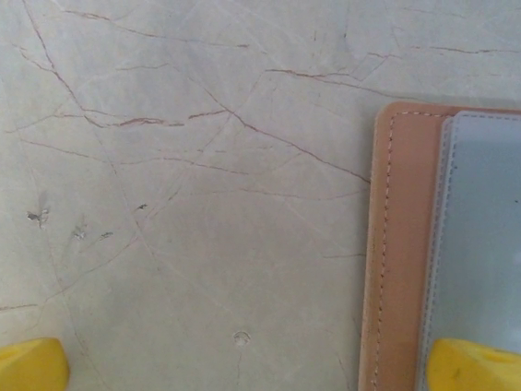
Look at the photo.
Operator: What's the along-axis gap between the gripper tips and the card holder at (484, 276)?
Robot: approx. 0.4 in
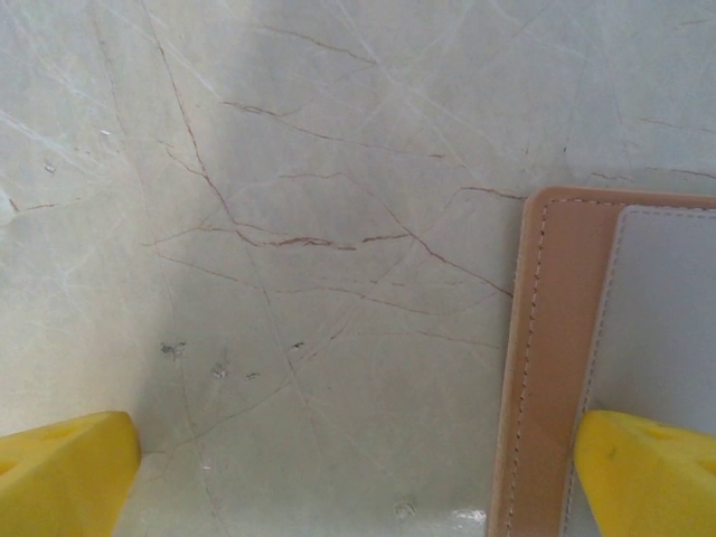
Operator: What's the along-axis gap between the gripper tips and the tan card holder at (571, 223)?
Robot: approx. 0.7 in
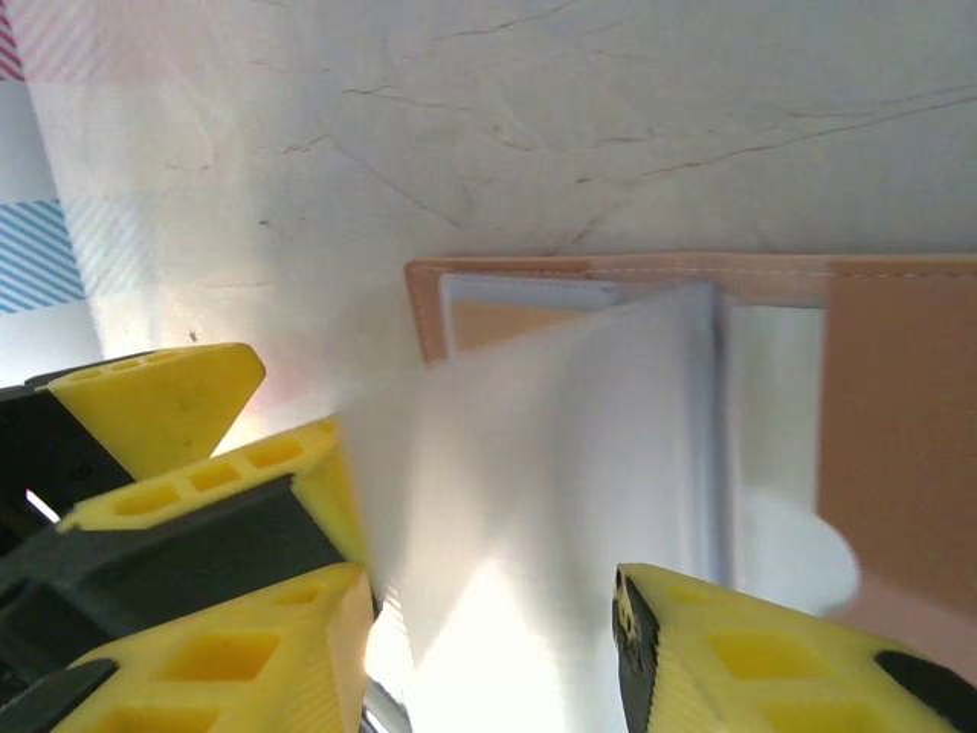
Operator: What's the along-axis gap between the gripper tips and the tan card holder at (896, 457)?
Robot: approx. 0.3 in
